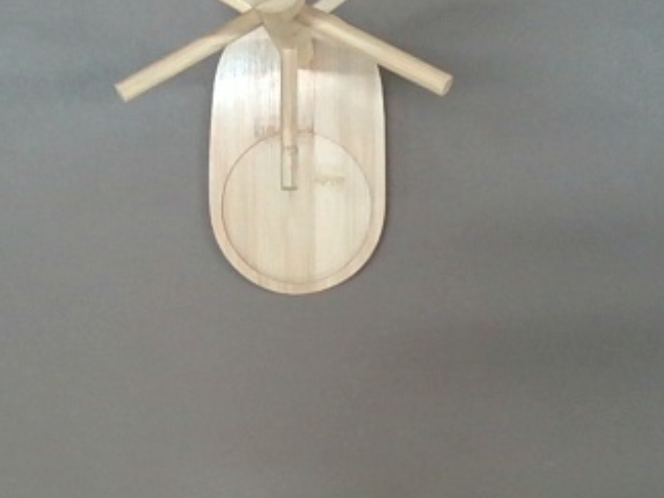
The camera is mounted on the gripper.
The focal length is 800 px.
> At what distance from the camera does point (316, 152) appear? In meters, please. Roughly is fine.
The distance from the camera to point (316, 152) is 0.61 meters.
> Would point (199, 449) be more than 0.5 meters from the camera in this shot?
yes
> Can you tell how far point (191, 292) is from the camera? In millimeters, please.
Point (191, 292) has a depth from the camera of 642 millimeters.
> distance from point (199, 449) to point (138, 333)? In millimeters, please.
The real-world distance between point (199, 449) and point (138, 333) is approximately 111 millimeters.
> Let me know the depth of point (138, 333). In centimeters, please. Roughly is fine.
The estimated depth of point (138, 333) from the camera is 65 centimeters.
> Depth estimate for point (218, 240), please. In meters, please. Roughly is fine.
In this image, the depth of point (218, 240) is roughly 0.62 meters.
